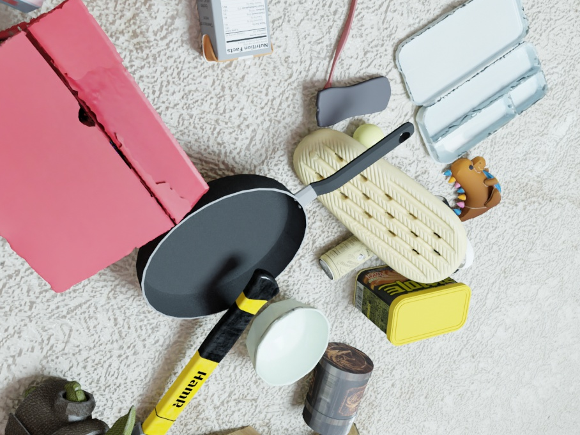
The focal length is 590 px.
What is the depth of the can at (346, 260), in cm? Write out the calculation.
Edge pixels: (323, 271), (364, 244)
Real size across the view ≈ 6.6 cm
Size in pixels = √((364 - 323)² + (271 - 244)²) = 49 px
Distance = focal length × real size / size in pixels = 590 × 6.6 / 49 = 79.5 cm
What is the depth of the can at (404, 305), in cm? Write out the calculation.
Edge pixels: (353, 297), (466, 319)
Real size across the view ≈ 16.3 cm
Size in pixels = √((466 - 353)² + (319 - 297)²) = 115 px
Distance = focal length × real size / size in pixels = 590 × 16.3 / 115 = 83.6 cm
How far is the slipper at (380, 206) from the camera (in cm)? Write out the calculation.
Edge pixels: (300, 142), (458, 268)
Real size across the view ≈ 25.9 cm
Size in pixels = √((458 - 300)² + (268 - 142)²) = 202 px
Distance = focal length × real size / size in pixels = 590 × 25.9 / 202 = 75.6 cm
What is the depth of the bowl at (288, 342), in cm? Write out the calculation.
Edge pixels: (288, 299), (288, 385)
Real size across the view ≈ 11.4 cm
Size in pixels = 385 - 299 = 86 px
Distance = focal length × real size / size in pixels = 590 × 11.4 / 86 = 78.2 cm
